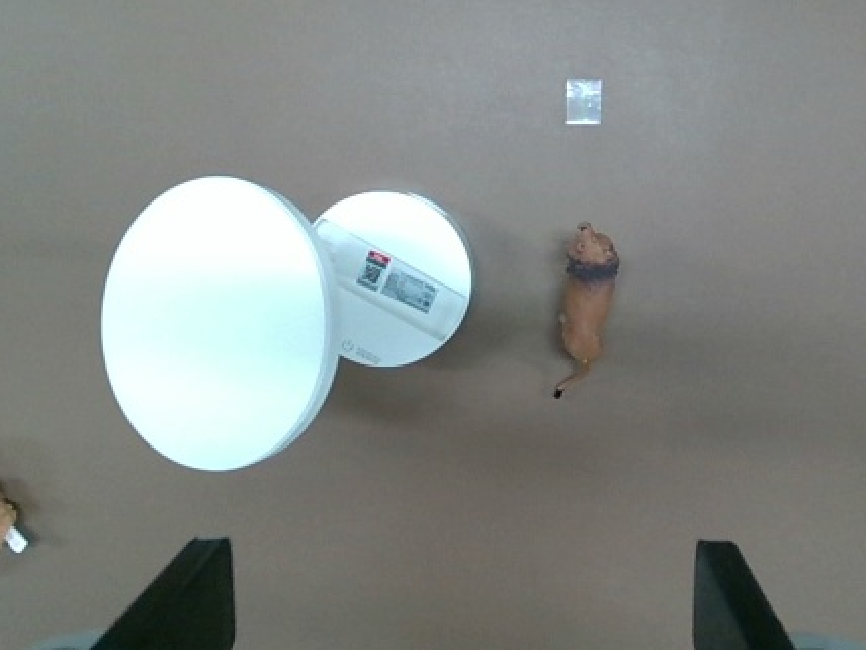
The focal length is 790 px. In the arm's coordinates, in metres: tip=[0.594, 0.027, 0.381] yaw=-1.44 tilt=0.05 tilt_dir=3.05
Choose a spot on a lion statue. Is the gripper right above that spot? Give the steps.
Lion statue: at (585, 308)
Spot straight below the gripper: (508, 273)
Error right in the picture ≈ 0.050 m
Error up in the picture ≈ -0.015 m
Picture right, in the arm's axes = (cos(yaw), sin(yaw)) = (cos(-1.44), sin(-1.44)) = (0.130, -0.991)
Picture up, in the arm's axes = (-sin(yaw), cos(yaw)) = (0.991, 0.130)
Move = error right × picture right + error up × picture up = 0.050 × (0.130, -0.991) + (-0.015) × (0.991, 0.130) = (-0.008, -0.052) m
Goal = tip + move = (0.594, 0.027) + (-0.008, -0.052) = (0.586, -0.025) m
Length of the move = √((-0.008)² + (-0.052)²) = 0.053 m
Lined up (within 0.02 m)? 0.053 ≥ 0.02, so no
